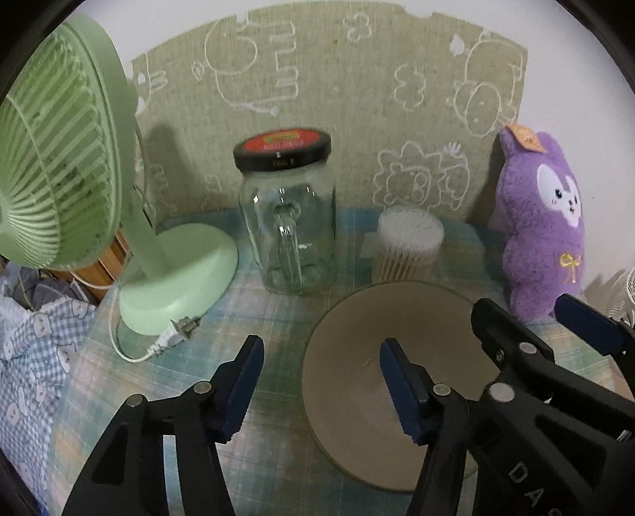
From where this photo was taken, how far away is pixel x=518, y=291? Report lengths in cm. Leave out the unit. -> 19.2
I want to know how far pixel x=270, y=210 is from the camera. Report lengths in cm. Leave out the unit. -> 15.8
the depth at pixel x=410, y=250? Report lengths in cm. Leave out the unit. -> 17.5
